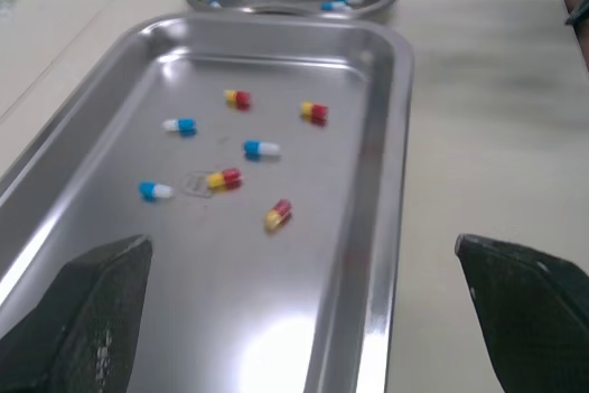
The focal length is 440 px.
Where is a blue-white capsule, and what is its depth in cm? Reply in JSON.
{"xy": [253, 148], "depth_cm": 26.6}
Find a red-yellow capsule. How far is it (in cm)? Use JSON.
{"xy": [281, 212], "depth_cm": 23.2}
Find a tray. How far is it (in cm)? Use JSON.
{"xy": [261, 364], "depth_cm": 18.8}
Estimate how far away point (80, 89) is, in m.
0.286
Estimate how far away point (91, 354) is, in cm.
6.6
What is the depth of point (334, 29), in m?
0.312
